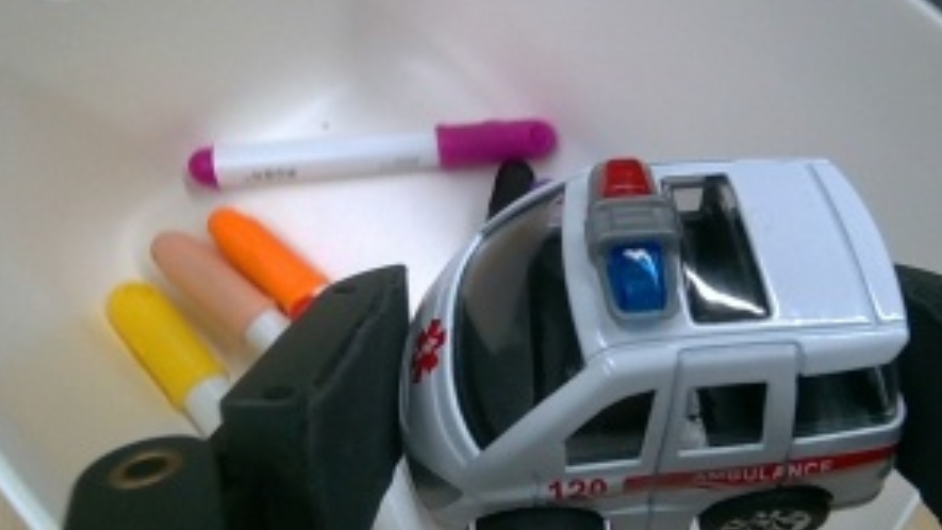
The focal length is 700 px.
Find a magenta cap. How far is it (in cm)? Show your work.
Pixel: (486, 142)
Edge pixels: (438, 147), (553, 138)
Size in pixels = √((553 - 438)² + (147 - 138)²) = 115 px
Actual size ≈ 4.5 cm
Depth = focal length · actual size / size in pixels = 700 · 4.5 / 115 = 27.4 cm
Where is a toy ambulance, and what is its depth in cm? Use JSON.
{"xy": [659, 330], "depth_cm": 7.4}
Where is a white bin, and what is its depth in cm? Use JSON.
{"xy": [649, 11], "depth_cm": 21.4}
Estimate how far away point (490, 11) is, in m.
0.262
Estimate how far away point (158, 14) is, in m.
0.210
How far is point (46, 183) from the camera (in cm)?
21.3
